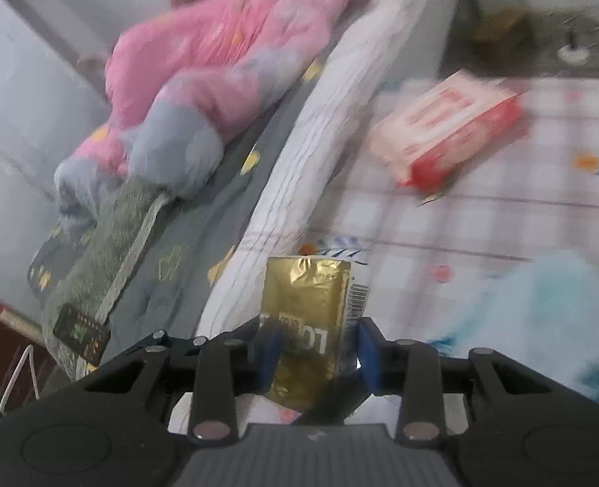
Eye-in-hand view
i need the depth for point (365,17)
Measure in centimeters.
74 centimeters, roughly.

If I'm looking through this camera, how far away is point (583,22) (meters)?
I'd say 0.95 meters.

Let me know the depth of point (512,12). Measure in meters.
Somewhere near 1.00 meters.

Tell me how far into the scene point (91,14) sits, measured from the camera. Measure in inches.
Approximately 95 inches.

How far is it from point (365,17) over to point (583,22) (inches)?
About 46 inches apart.

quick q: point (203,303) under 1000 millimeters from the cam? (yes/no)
yes

